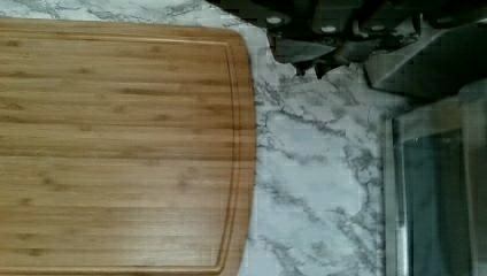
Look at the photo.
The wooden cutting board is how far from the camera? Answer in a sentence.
Measured from the camera, the wooden cutting board is 39.2 centimeters away.
